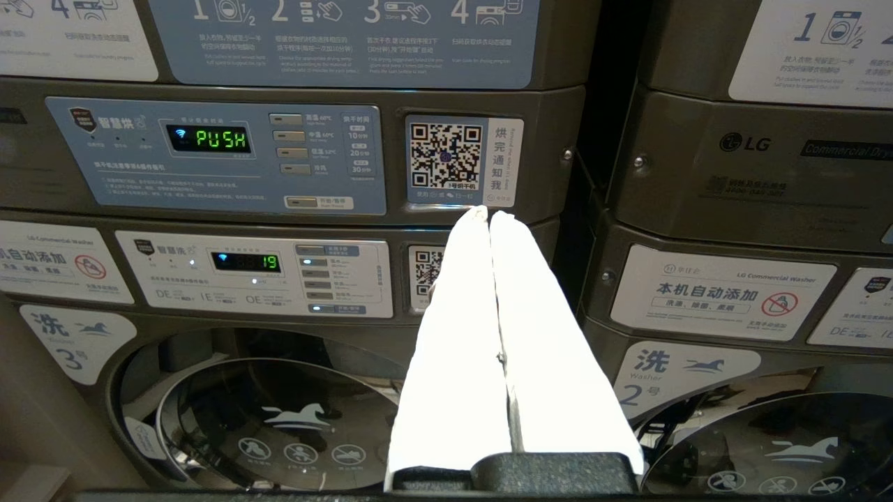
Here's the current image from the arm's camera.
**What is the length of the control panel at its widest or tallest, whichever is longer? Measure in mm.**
Approx. 280 mm.

